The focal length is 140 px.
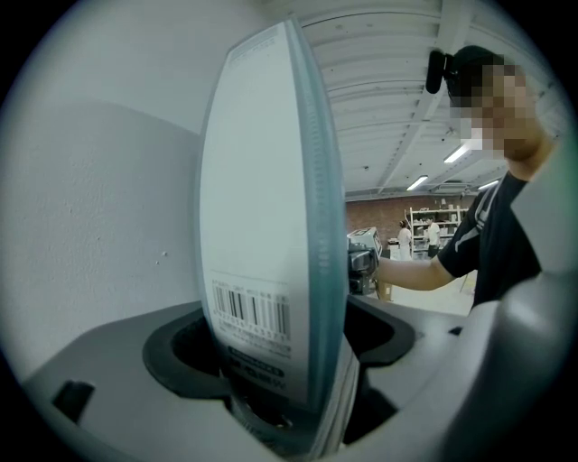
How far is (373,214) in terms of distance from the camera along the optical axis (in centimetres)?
485.9

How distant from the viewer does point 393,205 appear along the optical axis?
4592mm

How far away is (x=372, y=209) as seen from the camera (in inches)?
191.91

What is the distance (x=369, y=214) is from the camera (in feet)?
16.103

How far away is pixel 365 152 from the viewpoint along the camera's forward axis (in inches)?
90.96

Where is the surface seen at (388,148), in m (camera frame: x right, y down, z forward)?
(1.933, -1.623, 2.061)

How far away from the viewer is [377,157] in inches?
96.30

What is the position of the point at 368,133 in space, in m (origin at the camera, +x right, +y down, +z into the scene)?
(1.269, -1.581, 1.744)

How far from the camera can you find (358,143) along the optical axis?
2.014 m

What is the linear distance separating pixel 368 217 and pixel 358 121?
4.155m

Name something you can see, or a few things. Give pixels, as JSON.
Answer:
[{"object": "folder", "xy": [272, 226]}]

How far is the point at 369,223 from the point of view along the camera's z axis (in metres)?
4.899
